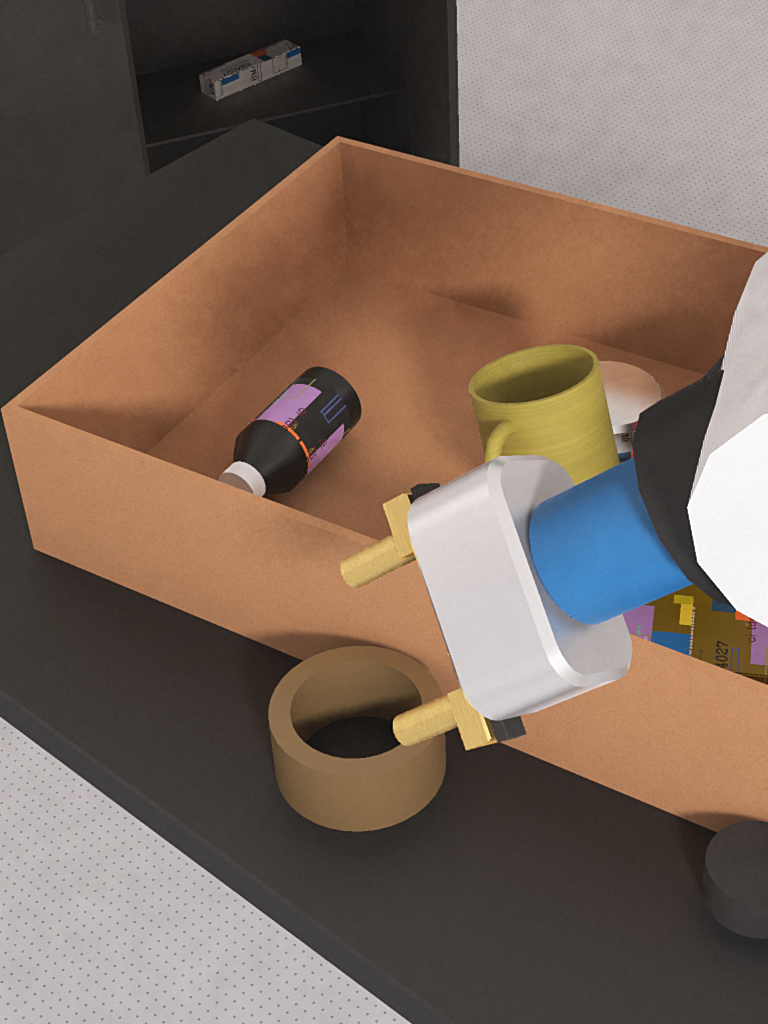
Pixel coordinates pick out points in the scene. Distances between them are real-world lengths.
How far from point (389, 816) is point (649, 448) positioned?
1.400ft

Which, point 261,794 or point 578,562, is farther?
point 261,794

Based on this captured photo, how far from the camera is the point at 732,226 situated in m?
3.12

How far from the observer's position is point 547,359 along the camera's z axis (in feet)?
3.76

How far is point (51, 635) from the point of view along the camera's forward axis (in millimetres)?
1109

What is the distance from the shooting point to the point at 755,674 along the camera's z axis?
1.04 m

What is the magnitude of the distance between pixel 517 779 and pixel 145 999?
3.525 ft

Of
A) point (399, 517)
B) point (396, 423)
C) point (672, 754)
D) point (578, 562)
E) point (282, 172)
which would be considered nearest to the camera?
point (578, 562)

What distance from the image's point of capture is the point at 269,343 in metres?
1.34

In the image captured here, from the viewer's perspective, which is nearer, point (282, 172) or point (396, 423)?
point (396, 423)

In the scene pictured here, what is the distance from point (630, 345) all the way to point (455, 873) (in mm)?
505

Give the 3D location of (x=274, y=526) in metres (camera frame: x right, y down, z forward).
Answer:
(-0.065, 0.009, 1.016)

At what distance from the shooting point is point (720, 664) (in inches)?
41.11

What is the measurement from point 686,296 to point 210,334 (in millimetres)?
350

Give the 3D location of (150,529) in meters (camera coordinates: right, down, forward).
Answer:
(-0.148, 0.011, 1.086)

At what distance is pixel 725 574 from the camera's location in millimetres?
574

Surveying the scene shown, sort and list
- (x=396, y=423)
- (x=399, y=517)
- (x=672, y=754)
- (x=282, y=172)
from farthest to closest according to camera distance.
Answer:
(x=282, y=172) → (x=396, y=423) → (x=672, y=754) → (x=399, y=517)

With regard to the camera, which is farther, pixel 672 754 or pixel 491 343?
pixel 491 343

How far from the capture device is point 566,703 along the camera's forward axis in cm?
96.8

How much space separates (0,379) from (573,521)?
0.79 metres

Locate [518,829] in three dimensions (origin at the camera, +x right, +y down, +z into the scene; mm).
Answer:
(76, 180, 972)

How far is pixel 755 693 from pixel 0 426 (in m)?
0.64

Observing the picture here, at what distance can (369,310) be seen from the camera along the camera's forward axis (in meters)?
1.37
